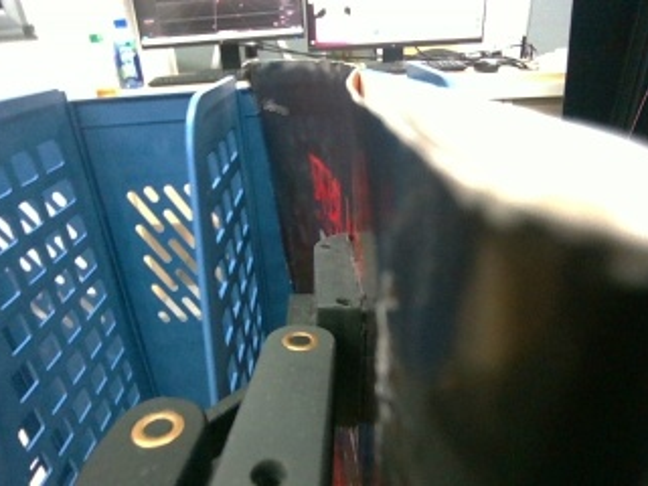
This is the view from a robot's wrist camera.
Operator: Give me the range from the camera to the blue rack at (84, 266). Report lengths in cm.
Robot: 22.2 cm.
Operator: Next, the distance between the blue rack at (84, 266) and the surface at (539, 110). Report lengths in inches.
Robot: 51.0 in.
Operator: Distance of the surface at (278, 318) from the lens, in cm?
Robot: 26.2 cm.
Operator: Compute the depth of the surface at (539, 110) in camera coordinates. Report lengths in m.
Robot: 1.225 m.
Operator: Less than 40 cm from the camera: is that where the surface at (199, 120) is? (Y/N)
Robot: Y.
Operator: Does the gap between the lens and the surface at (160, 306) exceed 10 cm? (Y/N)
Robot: Y.
